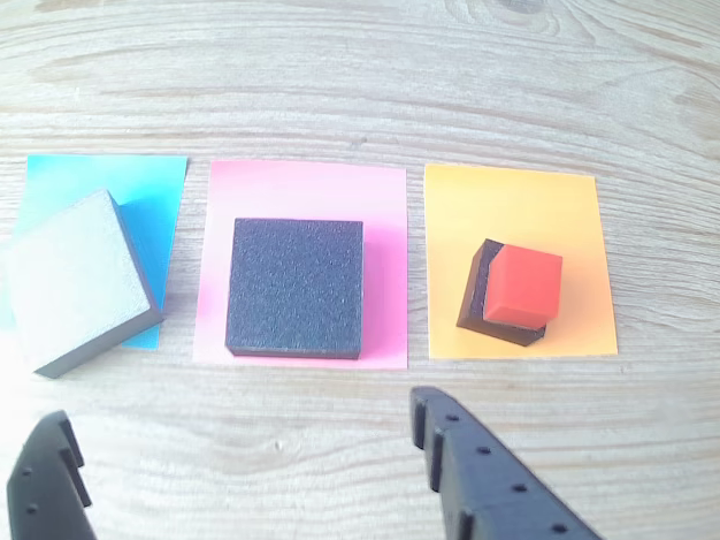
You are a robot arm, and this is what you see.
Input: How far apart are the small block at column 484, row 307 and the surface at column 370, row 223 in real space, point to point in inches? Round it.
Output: 4 in
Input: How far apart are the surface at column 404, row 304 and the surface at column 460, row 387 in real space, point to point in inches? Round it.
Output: 3 in
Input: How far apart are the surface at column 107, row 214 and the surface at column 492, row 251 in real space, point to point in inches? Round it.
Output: 11 in
